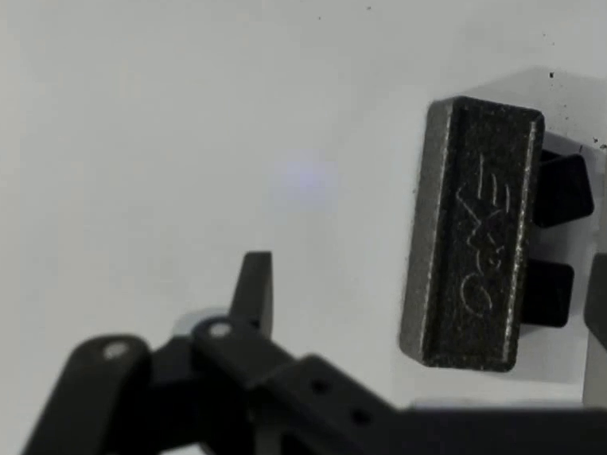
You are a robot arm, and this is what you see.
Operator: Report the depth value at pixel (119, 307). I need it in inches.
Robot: About 10.6in.
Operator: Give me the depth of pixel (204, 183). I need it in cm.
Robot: It's roughly 27.2cm from the lens.
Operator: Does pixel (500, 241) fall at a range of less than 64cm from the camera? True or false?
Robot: True
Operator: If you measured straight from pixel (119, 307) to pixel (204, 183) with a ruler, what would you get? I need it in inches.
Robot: Looks like 2.7in.
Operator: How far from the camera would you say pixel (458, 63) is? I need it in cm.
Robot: The camera is 29.4cm from pixel (458, 63).
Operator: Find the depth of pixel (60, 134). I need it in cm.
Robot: Roughly 25.8cm from the viewpoint.
